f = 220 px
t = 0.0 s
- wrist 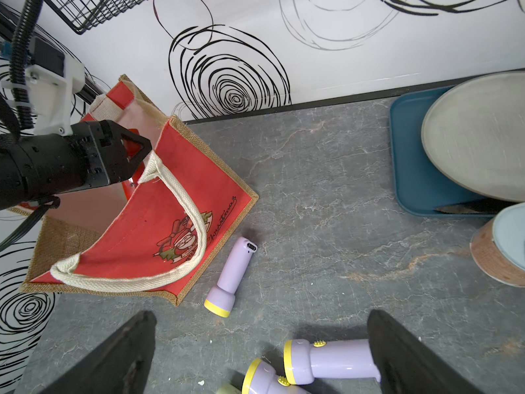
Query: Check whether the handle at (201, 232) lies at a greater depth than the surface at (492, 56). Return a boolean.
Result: false
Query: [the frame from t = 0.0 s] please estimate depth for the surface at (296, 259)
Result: 372 mm
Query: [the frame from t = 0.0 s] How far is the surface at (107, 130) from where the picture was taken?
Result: 246 mm
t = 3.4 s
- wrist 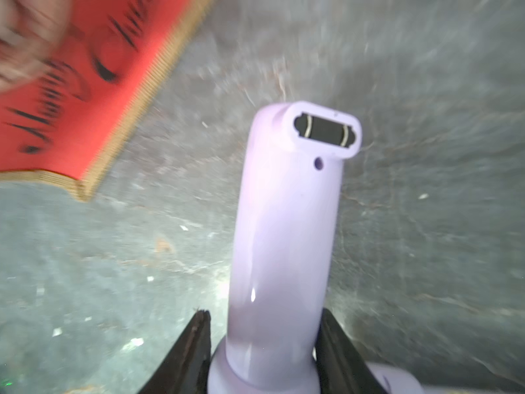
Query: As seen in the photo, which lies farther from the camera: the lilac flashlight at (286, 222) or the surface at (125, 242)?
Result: the surface at (125, 242)
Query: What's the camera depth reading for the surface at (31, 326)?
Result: 245 mm
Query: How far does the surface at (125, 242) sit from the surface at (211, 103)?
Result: 131 mm
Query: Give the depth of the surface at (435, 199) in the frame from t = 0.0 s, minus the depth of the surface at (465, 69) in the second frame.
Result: 221 mm
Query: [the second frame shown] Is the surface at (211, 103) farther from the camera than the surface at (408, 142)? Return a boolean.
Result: true
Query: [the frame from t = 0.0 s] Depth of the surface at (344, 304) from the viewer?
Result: 320 mm
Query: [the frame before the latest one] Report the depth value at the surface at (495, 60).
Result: 370 mm
